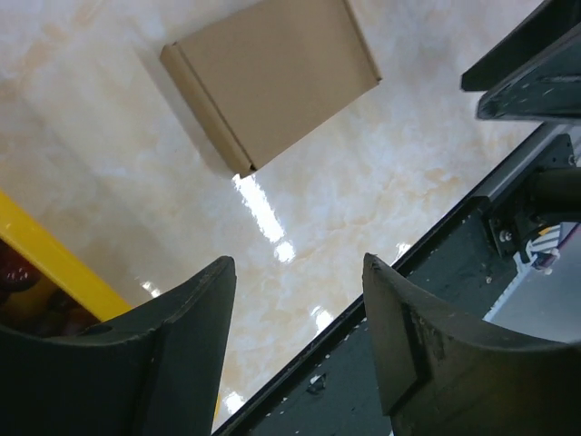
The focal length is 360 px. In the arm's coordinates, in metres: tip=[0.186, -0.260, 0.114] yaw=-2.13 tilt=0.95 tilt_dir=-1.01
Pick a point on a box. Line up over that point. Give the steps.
Box: at (269, 72)
Where the gripper would land: (219, 241)
Error right in the image ≈ 0.022 m
Error up in the image ≈ 0.106 m
Image right, in the arm's axes = (cos(yaw), sin(yaw)) = (cos(-2.13), sin(-2.13)) = (-0.531, -0.848)
Image up, in the arm's axes = (-sin(yaw), cos(yaw)) = (0.848, -0.531)
Move = error right × image right + error up × image up = 0.022 × (-0.531, -0.848) + 0.106 × (0.848, -0.531) = (0.078, -0.075) m
Goal = tip + move = (0.186, -0.260) + (0.078, -0.075) = (0.264, -0.335) m
Length of the move = √(0.078² + (-0.075)²) = 0.108 m
Already lined up (within 0.02 m)? 0.108 ≥ 0.02, so no
